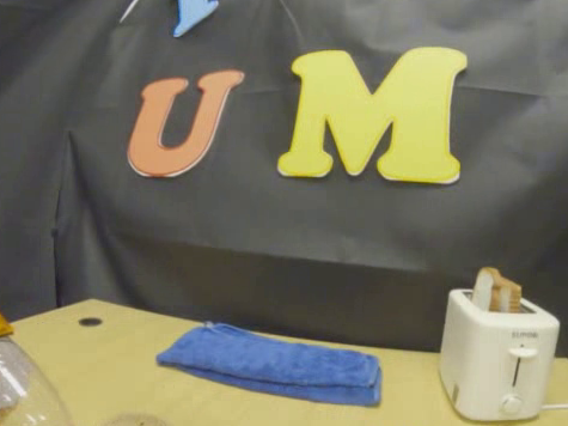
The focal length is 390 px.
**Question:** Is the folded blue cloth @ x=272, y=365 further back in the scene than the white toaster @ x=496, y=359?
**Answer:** yes

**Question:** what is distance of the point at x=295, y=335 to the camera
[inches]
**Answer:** Maybe 28.3 inches.

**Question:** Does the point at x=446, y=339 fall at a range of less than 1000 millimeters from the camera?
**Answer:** yes

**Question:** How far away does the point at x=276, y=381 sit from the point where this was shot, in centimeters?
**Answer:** 49.5 centimeters, roughly.

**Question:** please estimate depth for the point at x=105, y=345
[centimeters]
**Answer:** The point at x=105, y=345 sits about 63.9 centimeters away.

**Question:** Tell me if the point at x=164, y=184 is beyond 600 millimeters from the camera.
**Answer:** yes

